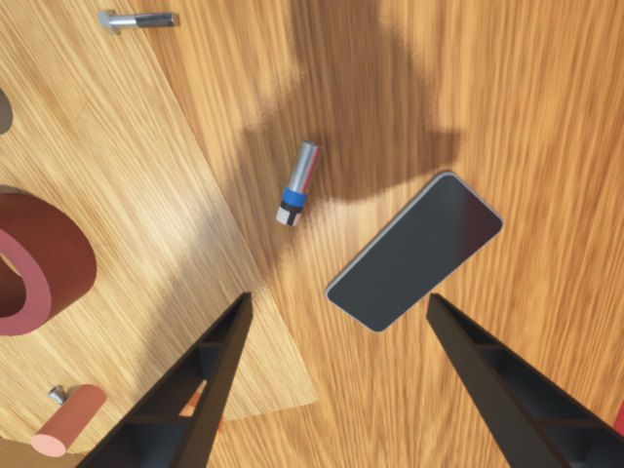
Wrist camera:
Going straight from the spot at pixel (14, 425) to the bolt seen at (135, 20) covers 20 in.
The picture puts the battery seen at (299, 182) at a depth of 8 in.
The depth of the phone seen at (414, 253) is 9 in.
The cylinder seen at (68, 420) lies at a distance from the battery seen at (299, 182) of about 14 in.
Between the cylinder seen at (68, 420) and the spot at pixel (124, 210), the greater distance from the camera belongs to the cylinder seen at (68, 420).
